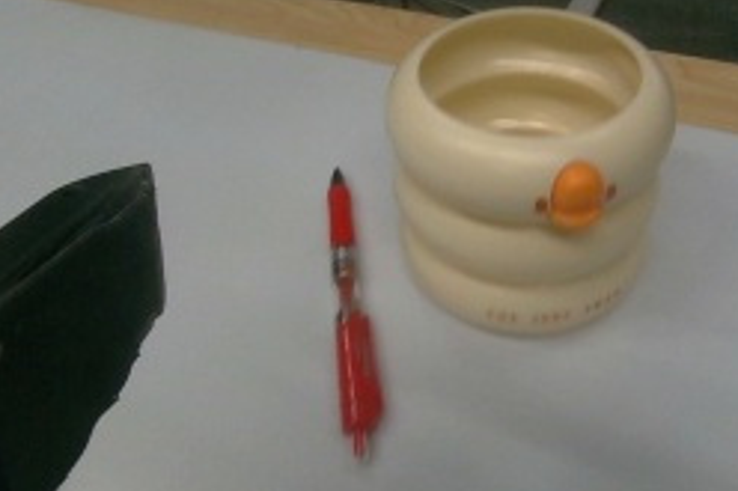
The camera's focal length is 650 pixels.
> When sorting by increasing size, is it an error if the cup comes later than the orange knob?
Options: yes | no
no
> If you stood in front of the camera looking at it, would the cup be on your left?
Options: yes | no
yes
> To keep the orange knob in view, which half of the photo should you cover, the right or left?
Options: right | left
left
